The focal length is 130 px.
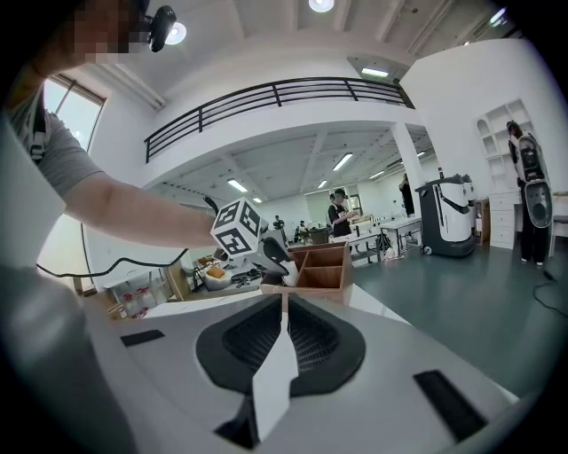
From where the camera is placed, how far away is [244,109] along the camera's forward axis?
187.9cm

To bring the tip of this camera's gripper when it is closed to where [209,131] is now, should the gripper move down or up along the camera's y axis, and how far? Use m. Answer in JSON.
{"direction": "up", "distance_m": 1.671}

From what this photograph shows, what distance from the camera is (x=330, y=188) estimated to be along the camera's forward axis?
625.9 centimetres

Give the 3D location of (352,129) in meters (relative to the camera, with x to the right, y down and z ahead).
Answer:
(1.451, -2.140, 2.310)

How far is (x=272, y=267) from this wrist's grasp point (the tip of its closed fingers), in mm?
174

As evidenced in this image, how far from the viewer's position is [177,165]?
1.820 meters

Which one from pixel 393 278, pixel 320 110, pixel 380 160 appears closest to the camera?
pixel 393 278

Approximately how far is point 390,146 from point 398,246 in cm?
352.4

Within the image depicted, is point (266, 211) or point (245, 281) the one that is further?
point (266, 211)

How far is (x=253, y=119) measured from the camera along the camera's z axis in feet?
5.664

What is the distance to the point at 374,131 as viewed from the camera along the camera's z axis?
2.374 m

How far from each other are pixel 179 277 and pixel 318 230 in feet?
13.821

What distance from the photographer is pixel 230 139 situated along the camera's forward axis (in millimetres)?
1769

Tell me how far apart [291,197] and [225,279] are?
15.113ft

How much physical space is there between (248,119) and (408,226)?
10.487 ft

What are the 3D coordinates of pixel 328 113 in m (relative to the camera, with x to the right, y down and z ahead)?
(0.694, -1.843, 1.690)

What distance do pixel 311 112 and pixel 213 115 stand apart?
1813mm

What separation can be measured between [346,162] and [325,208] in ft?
8.342

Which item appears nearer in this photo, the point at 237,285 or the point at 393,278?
the point at 393,278

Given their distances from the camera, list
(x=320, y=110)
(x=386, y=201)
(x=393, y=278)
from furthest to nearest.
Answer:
(x=386, y=201) > (x=320, y=110) > (x=393, y=278)

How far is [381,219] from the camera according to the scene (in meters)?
4.124

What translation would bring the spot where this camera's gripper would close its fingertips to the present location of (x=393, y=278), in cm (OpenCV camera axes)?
(131.9, 55.0, 120.1)

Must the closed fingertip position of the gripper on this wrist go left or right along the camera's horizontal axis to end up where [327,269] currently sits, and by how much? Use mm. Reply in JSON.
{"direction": "right", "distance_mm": 95}

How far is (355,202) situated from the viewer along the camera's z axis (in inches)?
249.14

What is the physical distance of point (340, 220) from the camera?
2.279 metres

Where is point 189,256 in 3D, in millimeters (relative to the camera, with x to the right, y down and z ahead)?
(-2658, 764, 3220)
